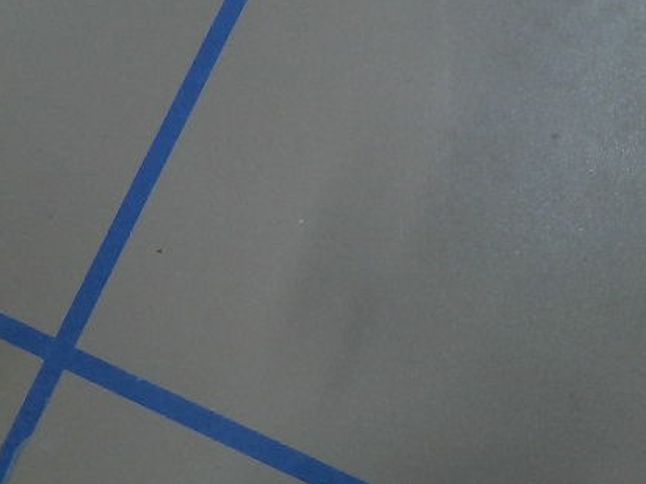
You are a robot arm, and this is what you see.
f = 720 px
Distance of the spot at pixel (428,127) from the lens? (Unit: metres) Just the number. 0.311
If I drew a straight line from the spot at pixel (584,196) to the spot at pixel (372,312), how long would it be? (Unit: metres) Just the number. 0.099
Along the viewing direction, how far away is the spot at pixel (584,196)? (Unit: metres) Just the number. 0.295
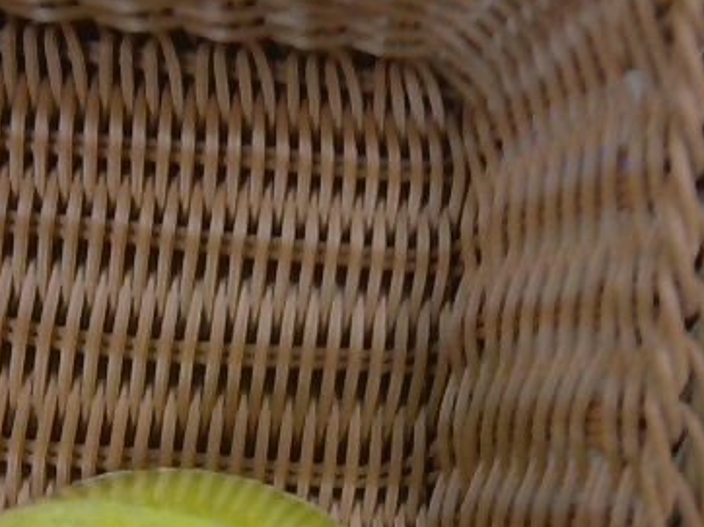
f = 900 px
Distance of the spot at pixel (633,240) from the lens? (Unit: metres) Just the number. 0.170
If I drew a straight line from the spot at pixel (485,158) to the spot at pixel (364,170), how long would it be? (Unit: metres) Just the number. 0.029
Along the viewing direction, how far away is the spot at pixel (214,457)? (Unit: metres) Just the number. 0.201
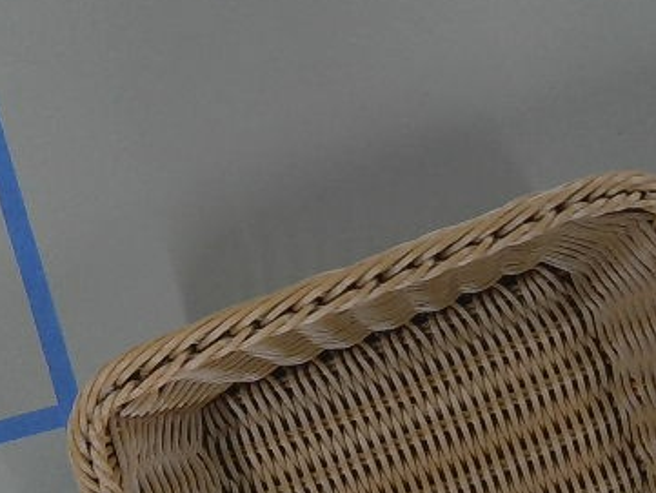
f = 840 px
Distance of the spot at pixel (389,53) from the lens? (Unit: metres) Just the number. 0.370
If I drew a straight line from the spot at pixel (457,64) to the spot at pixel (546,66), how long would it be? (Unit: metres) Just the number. 0.039
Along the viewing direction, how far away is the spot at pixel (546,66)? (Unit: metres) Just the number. 0.369
